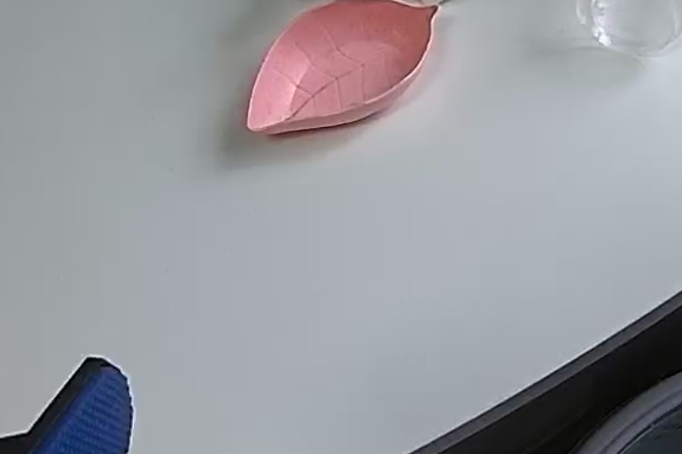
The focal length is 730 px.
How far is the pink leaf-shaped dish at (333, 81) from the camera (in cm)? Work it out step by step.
True span ≈ 7.9 cm
Edge pixels: (256, 74), (427, 52)
Span in the image = √((427 - 256)² + (74 - 52)²) = 172 px
Depth = focal length · true span / span in the image = 730 · 7.9 / 172 = 33.5 cm
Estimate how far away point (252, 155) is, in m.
0.324
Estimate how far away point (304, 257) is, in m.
0.296
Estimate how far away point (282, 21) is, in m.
0.362
